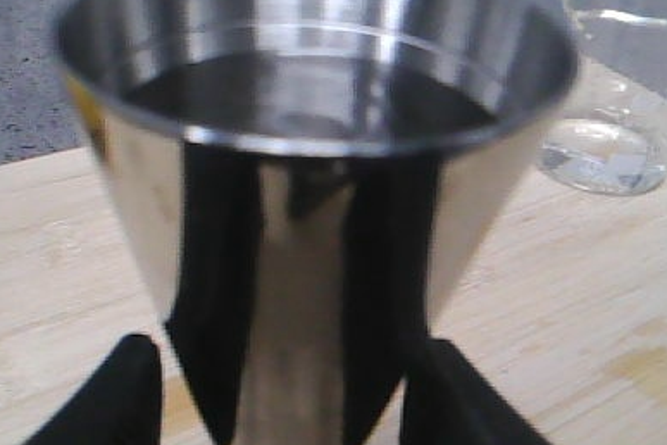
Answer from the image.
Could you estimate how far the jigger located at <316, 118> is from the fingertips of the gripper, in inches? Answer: About 1.9in.
